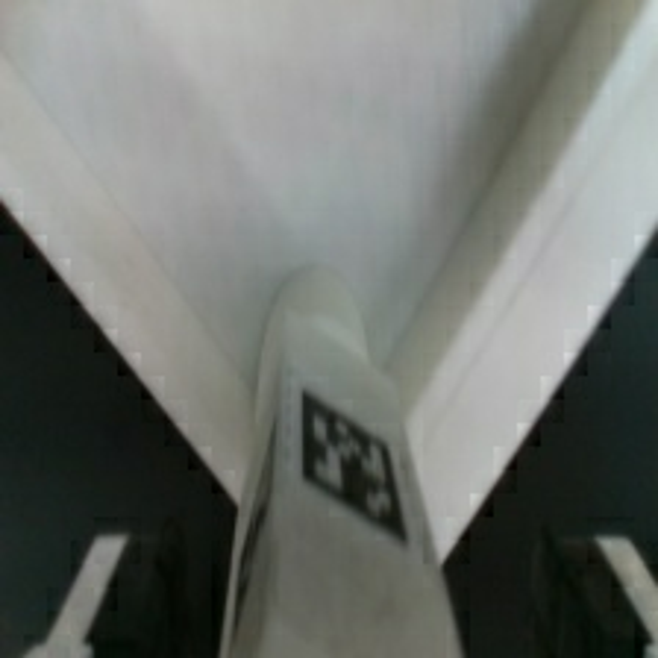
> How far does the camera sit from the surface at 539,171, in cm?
12.3
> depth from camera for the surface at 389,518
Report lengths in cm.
6.9
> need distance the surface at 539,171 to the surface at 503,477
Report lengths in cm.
6.9
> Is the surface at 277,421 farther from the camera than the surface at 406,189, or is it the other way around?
surface at 406,189
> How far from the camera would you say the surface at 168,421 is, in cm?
15.3
